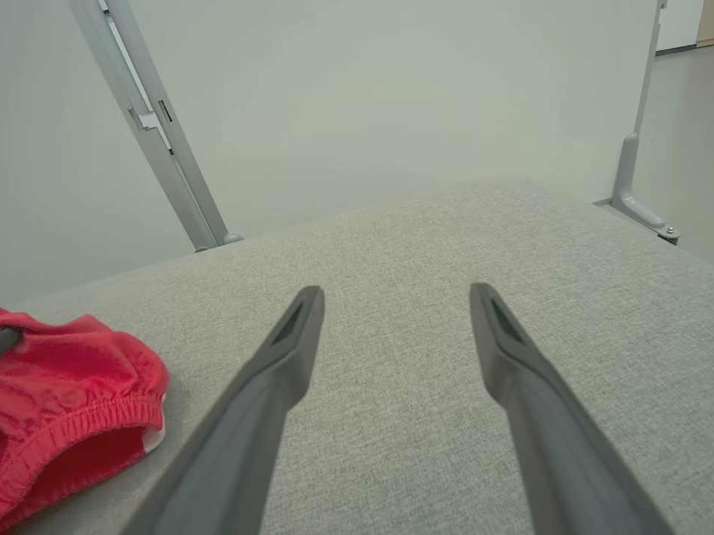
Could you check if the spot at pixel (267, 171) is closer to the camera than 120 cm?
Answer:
yes
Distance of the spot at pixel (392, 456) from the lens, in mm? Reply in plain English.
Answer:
The spot at pixel (392, 456) has a depth from the camera of 185 mm.
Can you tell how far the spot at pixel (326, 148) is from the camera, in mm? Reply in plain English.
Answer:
From where the picture was taken, the spot at pixel (326, 148) is about 708 mm away.
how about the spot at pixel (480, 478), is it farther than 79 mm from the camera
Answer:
yes
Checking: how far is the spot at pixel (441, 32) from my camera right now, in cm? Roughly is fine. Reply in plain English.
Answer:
Relative to the camera, the spot at pixel (441, 32) sits at a depth of 64 cm.
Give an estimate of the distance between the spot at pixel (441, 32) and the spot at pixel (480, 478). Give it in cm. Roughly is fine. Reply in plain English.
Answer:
The distance separating the spot at pixel (441, 32) and the spot at pixel (480, 478) is roughly 71 cm.
